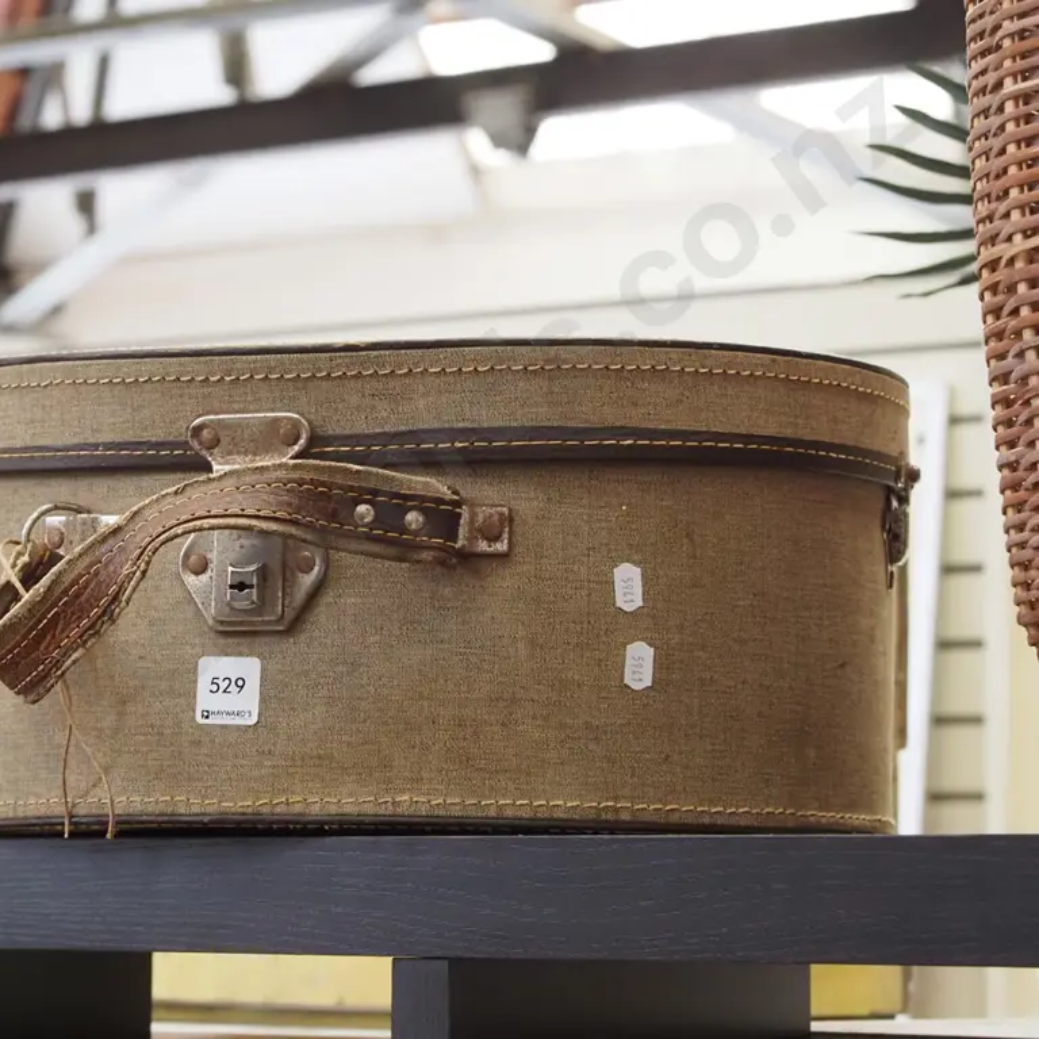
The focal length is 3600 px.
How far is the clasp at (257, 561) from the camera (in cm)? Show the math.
Edges: (252, 413), (252, 632)
Physical size ≈ 8.8 cm
Size in pixels = 632 − 413 = 219 px
Depth = focal length × physical size / size in pixels = 3600 × 8.8 / 219 = 144.7 cm
